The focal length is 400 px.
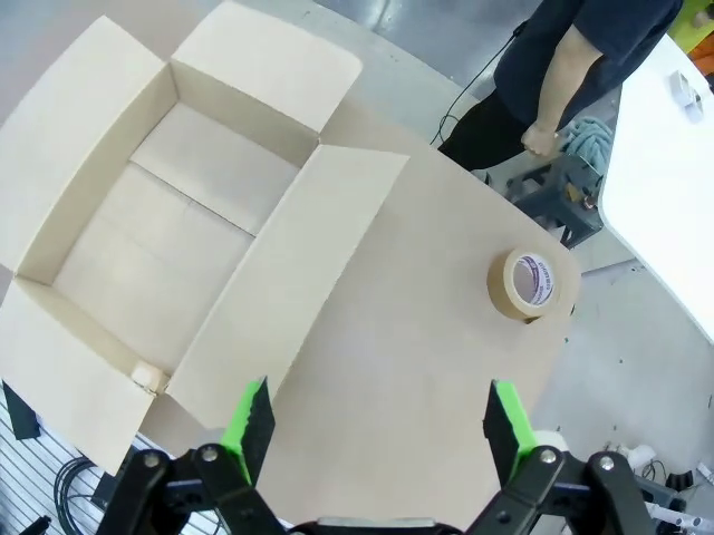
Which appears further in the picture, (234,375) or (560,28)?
(560,28)

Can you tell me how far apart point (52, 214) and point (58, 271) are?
0.108 meters

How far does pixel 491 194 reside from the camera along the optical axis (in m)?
0.623

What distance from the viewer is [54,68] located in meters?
0.351

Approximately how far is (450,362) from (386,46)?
171.6 cm

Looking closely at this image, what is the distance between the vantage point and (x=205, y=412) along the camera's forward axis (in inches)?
14.18

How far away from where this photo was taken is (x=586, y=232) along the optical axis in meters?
1.322

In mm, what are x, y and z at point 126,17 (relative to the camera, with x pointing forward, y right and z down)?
(546, -437, -492)

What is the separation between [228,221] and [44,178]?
0.263 meters

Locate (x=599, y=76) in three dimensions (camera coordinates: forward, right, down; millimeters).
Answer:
(655, 514, -425)

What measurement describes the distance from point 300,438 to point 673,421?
248.6 cm

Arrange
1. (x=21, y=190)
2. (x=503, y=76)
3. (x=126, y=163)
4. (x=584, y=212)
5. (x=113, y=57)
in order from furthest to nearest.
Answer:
(x=584, y=212) → (x=503, y=76) → (x=126, y=163) → (x=113, y=57) → (x=21, y=190)

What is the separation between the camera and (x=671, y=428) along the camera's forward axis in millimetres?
1759

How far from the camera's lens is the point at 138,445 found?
57.4 centimetres

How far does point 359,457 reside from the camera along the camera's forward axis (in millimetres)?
507

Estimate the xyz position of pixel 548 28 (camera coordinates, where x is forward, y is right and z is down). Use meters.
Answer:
(0.651, 0.402, -0.522)

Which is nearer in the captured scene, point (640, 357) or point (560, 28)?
point (560, 28)

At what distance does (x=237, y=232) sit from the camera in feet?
1.729

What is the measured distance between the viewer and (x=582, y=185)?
1.297 meters

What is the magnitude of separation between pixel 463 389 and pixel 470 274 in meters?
0.173

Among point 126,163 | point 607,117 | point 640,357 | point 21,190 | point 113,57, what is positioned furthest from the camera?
point 640,357

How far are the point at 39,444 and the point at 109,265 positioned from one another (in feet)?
1.350

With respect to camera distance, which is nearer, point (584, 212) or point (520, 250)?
point (520, 250)
